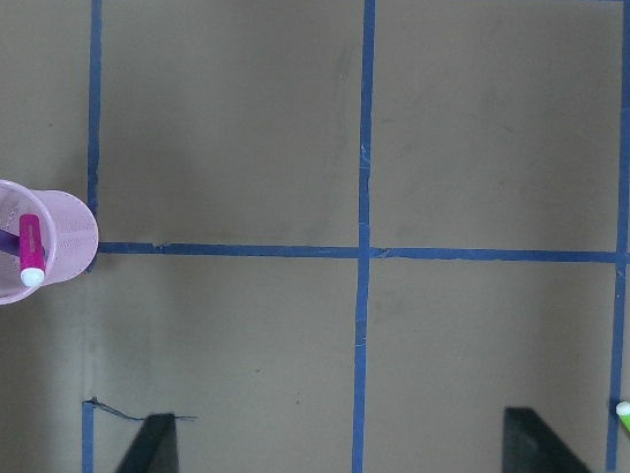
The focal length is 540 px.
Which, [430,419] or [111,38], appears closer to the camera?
[111,38]

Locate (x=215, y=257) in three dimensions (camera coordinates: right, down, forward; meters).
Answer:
(-0.090, 0.019, 0.482)

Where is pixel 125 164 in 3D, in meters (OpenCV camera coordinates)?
(-0.170, -0.065, 0.474)

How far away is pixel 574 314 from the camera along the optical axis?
502 millimetres

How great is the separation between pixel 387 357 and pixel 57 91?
0.380 meters

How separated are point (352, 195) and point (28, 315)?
0.311m

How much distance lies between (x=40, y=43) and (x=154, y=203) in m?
0.173

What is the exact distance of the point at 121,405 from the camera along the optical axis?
483 mm

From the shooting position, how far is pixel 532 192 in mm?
495

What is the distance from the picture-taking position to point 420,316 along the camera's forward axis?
0.495 m

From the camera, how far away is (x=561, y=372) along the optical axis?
50.4cm

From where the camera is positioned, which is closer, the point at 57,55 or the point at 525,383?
the point at 57,55

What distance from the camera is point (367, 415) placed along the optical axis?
1.627 ft

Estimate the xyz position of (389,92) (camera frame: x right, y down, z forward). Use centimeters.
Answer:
(6.7, -12.9, 48.4)

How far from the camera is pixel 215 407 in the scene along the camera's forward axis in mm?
488

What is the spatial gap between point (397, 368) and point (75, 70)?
1.294 feet

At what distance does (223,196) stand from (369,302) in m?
0.164

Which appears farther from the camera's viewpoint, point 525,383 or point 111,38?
point 525,383

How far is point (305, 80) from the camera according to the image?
48.0 cm

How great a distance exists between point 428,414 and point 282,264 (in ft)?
0.633

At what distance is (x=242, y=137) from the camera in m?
0.479
